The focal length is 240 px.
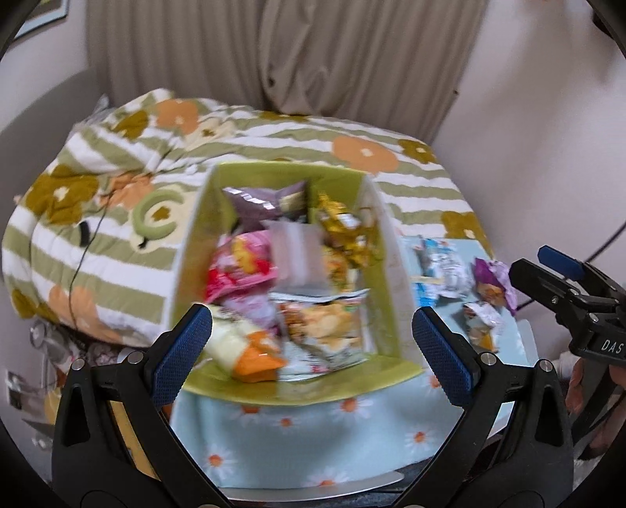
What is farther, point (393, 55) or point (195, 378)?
point (393, 55)

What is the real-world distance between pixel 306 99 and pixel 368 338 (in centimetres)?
115.5

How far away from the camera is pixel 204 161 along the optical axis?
0.79m

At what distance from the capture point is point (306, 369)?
0.864 ft

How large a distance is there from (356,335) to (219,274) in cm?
18.5

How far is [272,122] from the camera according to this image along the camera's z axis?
100.0cm

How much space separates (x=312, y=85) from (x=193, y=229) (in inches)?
45.75

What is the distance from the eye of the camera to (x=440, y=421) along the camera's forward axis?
251mm

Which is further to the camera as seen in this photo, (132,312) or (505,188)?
(505,188)

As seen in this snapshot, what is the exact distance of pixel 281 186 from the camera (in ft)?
1.22

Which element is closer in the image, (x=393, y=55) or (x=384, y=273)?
(x=384, y=273)

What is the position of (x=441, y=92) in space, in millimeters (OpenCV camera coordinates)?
(779, -882, 1102)

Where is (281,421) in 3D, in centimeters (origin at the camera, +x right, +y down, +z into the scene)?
(-3.8, 23.2, 24.0)

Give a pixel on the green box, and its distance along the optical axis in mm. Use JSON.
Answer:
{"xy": [385, 274], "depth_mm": 306}

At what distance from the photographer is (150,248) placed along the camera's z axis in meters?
0.55

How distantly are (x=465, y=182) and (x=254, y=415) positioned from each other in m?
1.35

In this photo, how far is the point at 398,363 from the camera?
0.751 ft

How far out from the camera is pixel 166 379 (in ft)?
0.20
